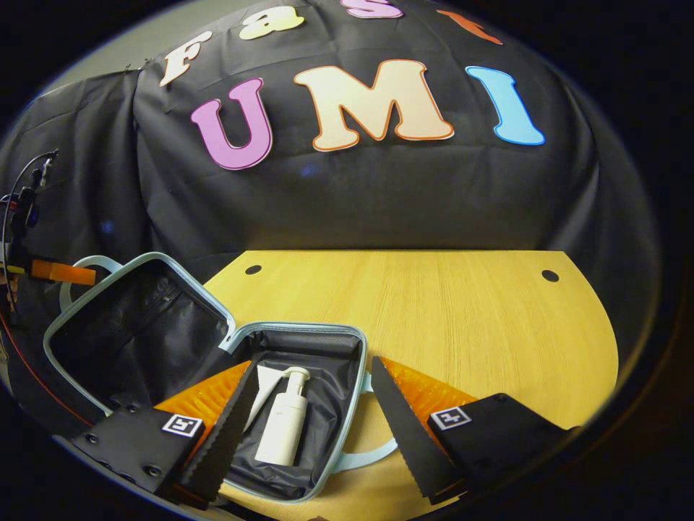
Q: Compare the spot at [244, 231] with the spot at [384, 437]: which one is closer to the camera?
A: spot at [384, 437]
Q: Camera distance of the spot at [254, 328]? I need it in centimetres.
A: 34.8
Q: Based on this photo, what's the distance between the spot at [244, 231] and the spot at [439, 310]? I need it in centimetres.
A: 68.4
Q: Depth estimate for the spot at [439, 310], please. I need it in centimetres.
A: 44.3
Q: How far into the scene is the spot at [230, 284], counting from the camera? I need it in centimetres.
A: 63.8
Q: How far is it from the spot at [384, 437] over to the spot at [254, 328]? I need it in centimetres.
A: 28.3
